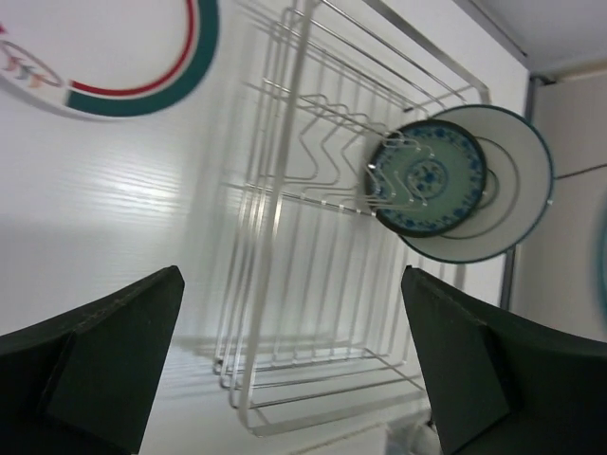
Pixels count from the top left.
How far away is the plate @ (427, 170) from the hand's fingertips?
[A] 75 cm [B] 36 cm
B
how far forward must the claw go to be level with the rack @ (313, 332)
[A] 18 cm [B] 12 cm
B
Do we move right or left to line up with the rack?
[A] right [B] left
A
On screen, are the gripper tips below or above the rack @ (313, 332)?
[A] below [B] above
B
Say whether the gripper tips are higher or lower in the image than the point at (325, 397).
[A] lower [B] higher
B
